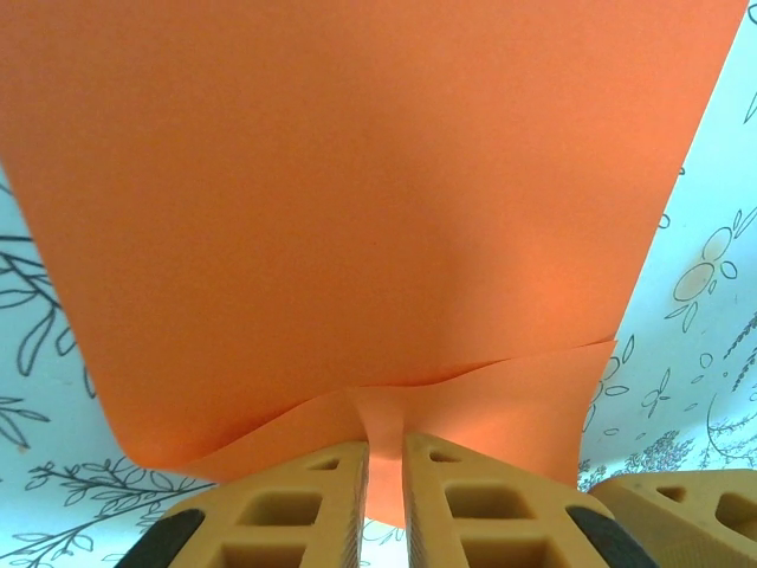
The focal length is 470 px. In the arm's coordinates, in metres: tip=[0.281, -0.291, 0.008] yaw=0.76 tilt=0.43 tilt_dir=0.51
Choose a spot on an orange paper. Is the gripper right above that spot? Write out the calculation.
Orange paper: at (290, 204)
Spot straight below the gripper: (383, 457)
Gap right in the image ≈ -0.013 m
Gap up in the image ≈ 0.056 m
Image right, in the arm's axes = (cos(yaw), sin(yaw)) = (cos(0.76), sin(0.76)) = (0.725, 0.689)
Image up, in the arm's axes = (-sin(yaw), cos(yaw)) = (-0.689, 0.725)
Move = gap right * image right + gap up * image up = -0.013 * (0.725, 0.689) + 0.056 * (-0.689, 0.725) = (-0.048, 0.032) m
Goal = tip + move = (0.281, -0.291) + (-0.048, 0.032) = (0.233, -0.259) m
Distance to move = sqrt((-0.048)^2 + 0.032^2) = 0.058 m
Lined up (within 0.02 m)? 0.058 >= 0.02, so no
